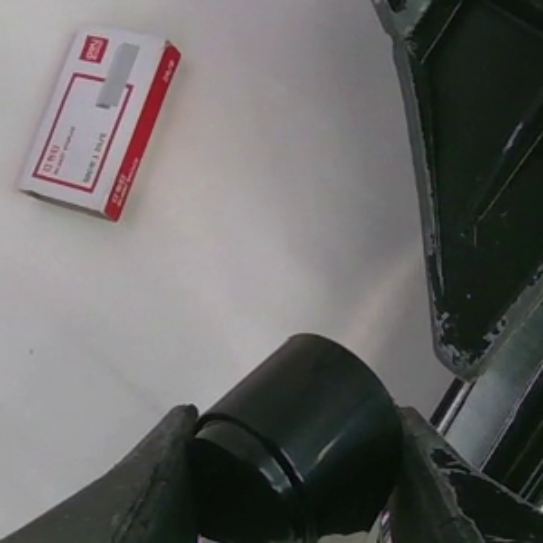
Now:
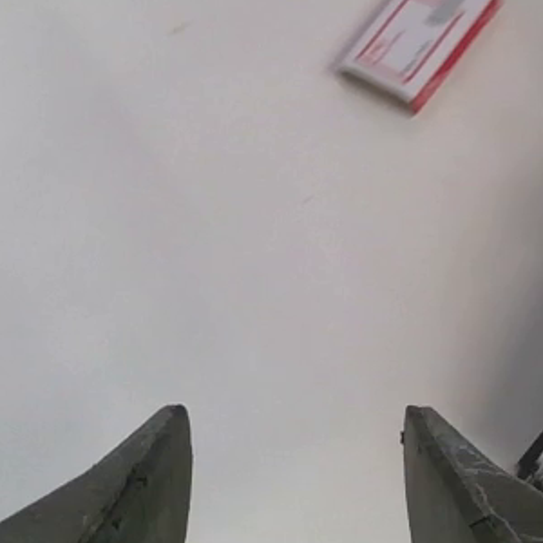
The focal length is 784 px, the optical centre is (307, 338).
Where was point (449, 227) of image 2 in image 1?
[184, 345]
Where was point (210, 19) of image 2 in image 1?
out of view
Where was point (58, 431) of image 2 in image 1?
out of view
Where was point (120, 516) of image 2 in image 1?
on the gripper
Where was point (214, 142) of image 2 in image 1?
out of view
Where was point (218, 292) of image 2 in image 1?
out of view
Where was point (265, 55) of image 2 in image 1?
out of view
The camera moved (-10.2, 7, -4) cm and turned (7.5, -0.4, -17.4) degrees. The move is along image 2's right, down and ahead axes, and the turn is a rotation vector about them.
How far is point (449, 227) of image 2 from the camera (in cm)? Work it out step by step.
Match in image 1: (184, 345)
Lens distortion: small
Without the rotation = (184, 345) rotated by (-7.5, 0.4, 17.4) degrees = (177, 410)
Parallax in x = 177 - 449 = -272 px
Pixels from centre = 177 - 307 = -130 px
Depth = (focal length * move right - pixels from centre * move ahead) / parallax = (784 * (-10.2) - (-130) * (-4)) / (-272) = (-7996.8 - 520) / (-272) = -8516.8 / (-272) = 31.3 cm
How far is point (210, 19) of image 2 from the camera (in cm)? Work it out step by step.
Match in image 1: out of view, so can't triangulate
Estimated depth: about 36.7 cm
